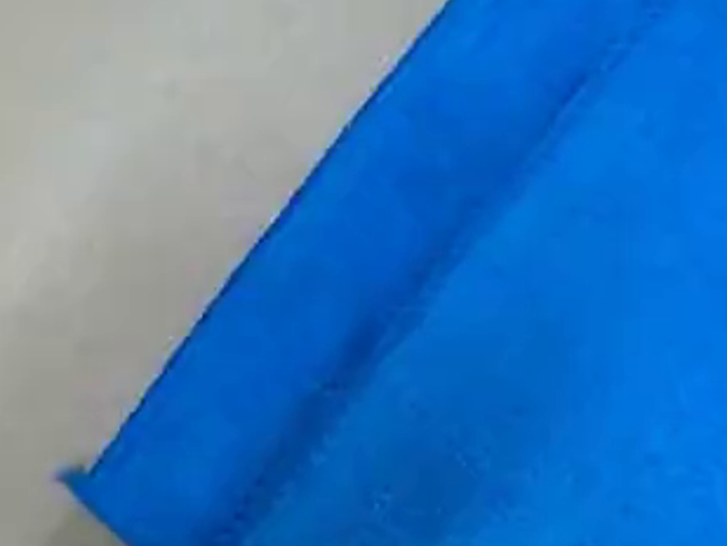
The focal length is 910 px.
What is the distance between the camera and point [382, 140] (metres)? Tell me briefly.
0.220 m or so.
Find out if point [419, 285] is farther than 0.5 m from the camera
no
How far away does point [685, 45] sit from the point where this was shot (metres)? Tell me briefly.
Its depth is about 0.228 m.
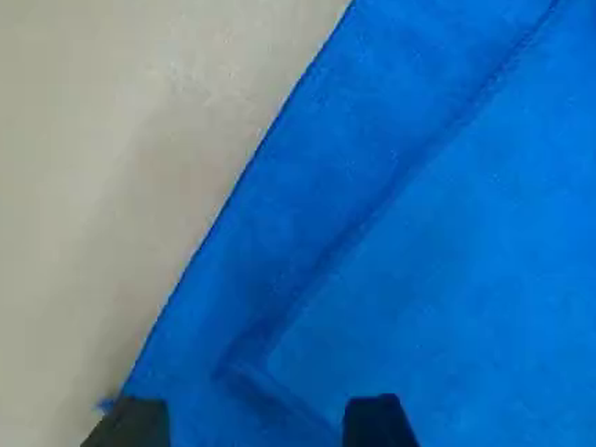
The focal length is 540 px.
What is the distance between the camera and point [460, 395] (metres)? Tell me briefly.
0.213 m or so.
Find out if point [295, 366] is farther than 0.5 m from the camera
no
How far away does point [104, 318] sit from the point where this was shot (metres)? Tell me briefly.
Its depth is about 0.203 m.
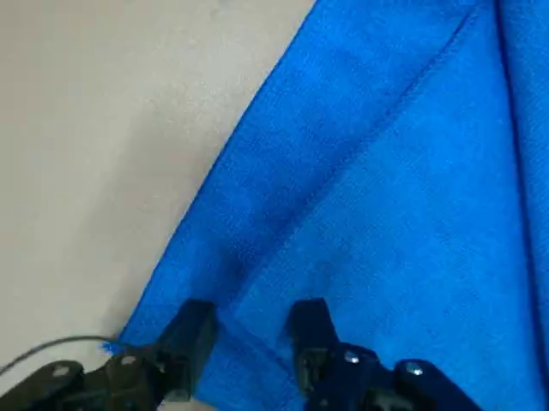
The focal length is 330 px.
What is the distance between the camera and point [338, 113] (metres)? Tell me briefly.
0.161 m or so.
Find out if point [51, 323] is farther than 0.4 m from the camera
no
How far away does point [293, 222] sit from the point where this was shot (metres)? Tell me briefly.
Its depth is about 0.165 m.
